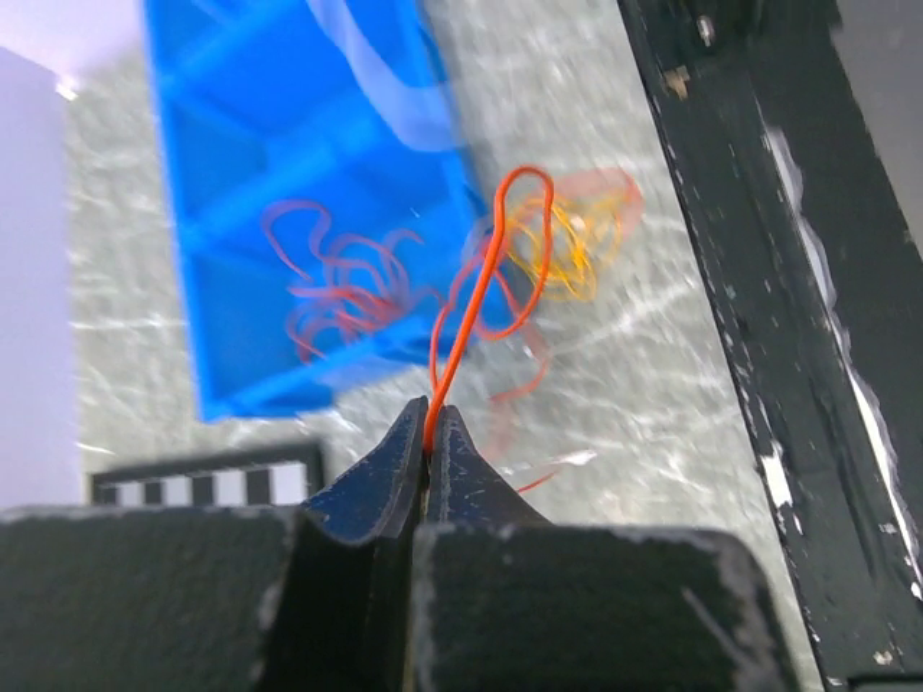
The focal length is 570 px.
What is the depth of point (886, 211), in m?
0.345
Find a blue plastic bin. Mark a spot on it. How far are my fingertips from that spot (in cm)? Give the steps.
Where the fingertips would meet: pixel (437, 416), depth ≈ 14.9 cm
Blue plastic bin: pixel (267, 118), depth ≈ 55.2 cm
Ahead = object depth - fingertip depth = 55.2 - 14.9 = 40.3 cm
Right of the fingertips ≈ -18.3 cm
Down from the fingertips ≈ -24.5 cm
Straight-line distance = √(ahead² + right² + down²) = √(40.3² + (-18.3)² + (-24.5)²) = 50.6 cm
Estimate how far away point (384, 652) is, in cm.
6.6
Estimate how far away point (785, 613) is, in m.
0.348
